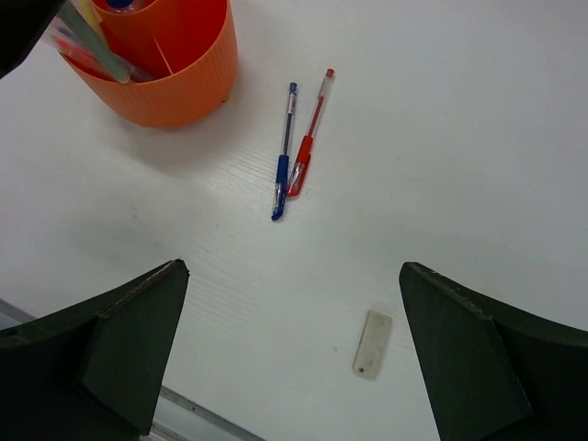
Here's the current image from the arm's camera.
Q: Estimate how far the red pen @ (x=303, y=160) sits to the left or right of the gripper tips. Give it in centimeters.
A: right: 1.1
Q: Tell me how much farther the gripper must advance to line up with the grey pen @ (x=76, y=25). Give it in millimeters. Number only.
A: 155
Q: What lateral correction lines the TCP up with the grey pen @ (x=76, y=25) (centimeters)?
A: left: 13.5
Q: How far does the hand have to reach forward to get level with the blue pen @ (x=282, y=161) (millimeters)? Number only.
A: 194
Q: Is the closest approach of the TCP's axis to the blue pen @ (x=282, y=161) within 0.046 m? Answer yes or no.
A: no
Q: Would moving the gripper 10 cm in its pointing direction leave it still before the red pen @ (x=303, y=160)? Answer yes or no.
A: yes
